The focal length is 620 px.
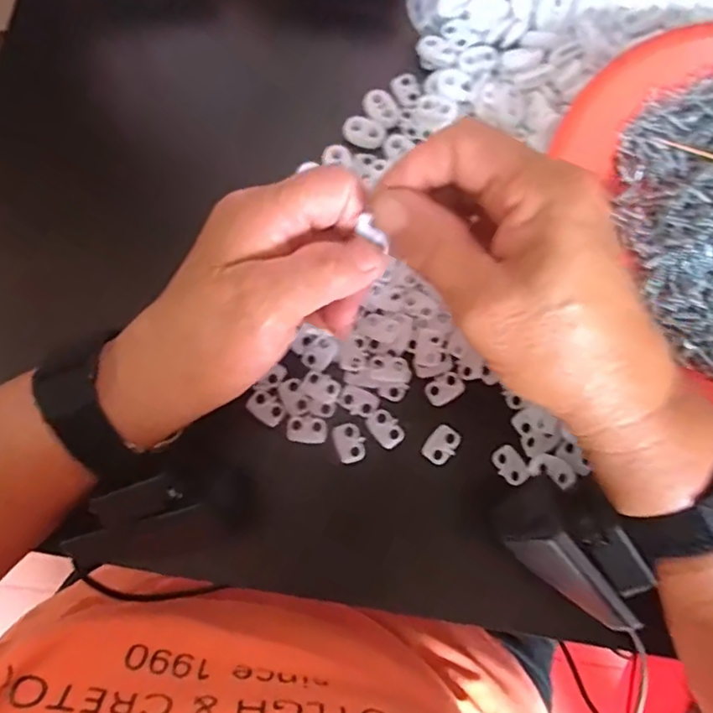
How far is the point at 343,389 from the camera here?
308 millimetres

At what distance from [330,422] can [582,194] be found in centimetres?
16.0

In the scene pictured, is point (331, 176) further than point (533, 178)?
Yes

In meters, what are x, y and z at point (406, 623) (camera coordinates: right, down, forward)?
(0.029, 0.155, 0.358)

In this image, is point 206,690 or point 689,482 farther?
point 206,690

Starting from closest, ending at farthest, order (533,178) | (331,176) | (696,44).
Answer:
1. (533,178)
2. (331,176)
3. (696,44)

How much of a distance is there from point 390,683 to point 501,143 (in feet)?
0.739

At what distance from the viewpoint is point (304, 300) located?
0.223 m

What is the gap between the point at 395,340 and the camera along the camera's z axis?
1.014 feet

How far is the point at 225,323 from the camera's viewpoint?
212mm

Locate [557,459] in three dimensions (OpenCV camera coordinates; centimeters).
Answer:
(9.9, 5.1, 30.3)

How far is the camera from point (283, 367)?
1.020ft

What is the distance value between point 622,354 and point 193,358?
0.148m

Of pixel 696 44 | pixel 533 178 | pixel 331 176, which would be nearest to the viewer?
pixel 533 178

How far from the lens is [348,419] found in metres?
0.306

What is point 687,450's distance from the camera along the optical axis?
0.709ft

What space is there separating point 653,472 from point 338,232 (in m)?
0.146

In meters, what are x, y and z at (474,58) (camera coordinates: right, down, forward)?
(0.063, -0.160, 0.331)

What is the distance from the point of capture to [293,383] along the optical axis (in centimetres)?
30.9

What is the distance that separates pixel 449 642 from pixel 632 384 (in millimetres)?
236

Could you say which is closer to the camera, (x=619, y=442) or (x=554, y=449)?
(x=619, y=442)

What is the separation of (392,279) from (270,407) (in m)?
0.089

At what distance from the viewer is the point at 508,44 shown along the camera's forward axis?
0.330 meters
